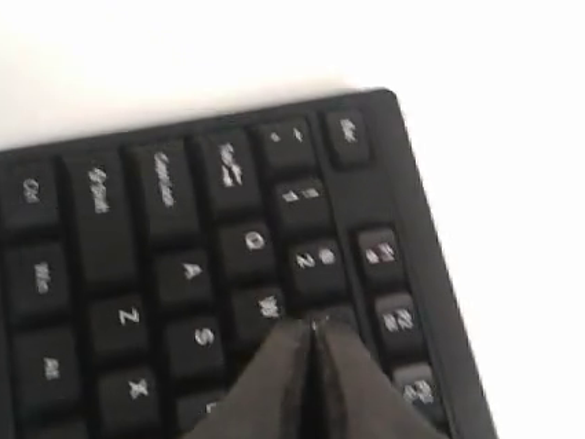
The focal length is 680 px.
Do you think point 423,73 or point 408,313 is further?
point 423,73

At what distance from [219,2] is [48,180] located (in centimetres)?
9.0

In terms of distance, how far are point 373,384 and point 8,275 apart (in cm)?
13.2

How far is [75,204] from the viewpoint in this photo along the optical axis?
0.195m

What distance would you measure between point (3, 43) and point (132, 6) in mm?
44

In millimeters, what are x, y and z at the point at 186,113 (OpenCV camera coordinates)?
(-35, -35, 227)

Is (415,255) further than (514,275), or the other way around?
(514,275)

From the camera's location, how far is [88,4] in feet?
0.774

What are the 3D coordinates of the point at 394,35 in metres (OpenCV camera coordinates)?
(0.036, -0.066, 0.242)

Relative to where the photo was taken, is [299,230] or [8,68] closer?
[299,230]

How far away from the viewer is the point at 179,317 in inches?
7.41

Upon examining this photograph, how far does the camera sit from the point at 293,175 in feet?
0.664

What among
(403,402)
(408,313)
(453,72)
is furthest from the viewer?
(453,72)

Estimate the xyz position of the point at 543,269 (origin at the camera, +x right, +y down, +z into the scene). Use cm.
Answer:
(8.1, 1.6, 22.0)

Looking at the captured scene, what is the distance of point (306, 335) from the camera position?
0.107 metres

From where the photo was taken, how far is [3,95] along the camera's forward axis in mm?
224

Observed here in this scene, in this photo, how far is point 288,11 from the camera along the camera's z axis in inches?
9.51

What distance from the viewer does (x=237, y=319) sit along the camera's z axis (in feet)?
0.618

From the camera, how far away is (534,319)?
215 millimetres

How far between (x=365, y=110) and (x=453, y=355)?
0.258 feet

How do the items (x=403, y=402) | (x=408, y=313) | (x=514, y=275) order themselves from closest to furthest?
(x=403, y=402) < (x=408, y=313) < (x=514, y=275)

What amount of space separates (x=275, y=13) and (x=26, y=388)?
0.147 metres

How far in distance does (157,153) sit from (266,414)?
0.433 ft
